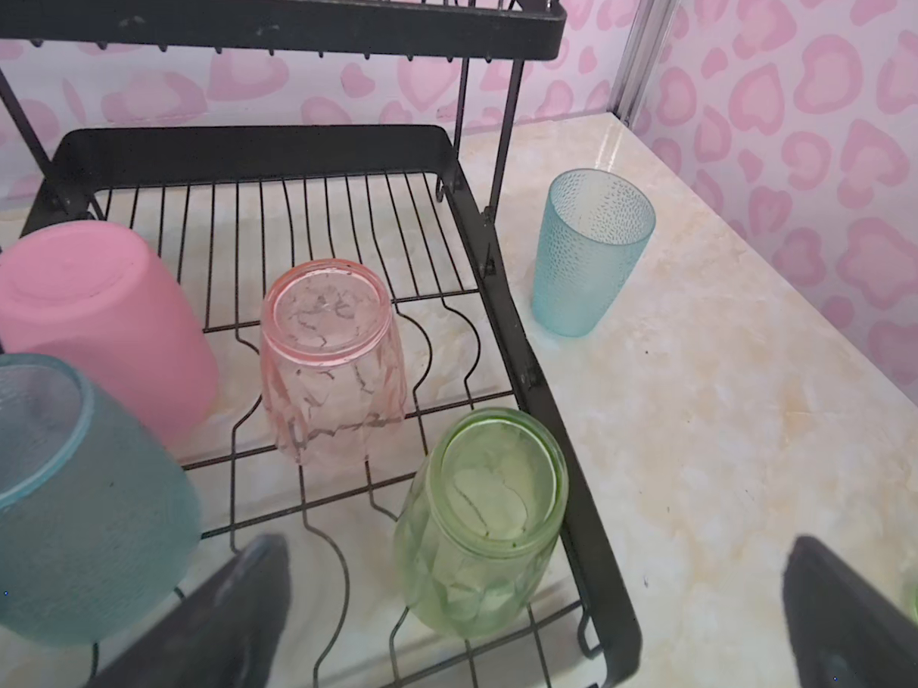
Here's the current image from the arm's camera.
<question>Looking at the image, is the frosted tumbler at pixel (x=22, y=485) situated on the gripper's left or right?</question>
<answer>left</answer>
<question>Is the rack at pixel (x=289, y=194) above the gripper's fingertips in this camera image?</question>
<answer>yes</answer>
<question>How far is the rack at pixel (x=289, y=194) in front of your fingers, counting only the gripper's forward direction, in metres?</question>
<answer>0.383 m</answer>
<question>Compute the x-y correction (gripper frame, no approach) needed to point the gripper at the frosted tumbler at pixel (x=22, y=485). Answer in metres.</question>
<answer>left by 0.161 m, down by 0.041 m</answer>
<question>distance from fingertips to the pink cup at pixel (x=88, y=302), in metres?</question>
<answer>0.231 m</answer>
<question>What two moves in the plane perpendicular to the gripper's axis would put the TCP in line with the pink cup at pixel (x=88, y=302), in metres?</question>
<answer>left by 0.188 m, down by 0.020 m</answer>
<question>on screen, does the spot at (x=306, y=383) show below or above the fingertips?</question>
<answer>above</answer>
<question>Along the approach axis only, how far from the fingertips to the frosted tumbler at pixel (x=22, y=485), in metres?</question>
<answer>0.058 m</answer>
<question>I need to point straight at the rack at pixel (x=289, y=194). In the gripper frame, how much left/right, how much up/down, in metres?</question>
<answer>left by 0.211 m, down by 0.057 m</answer>
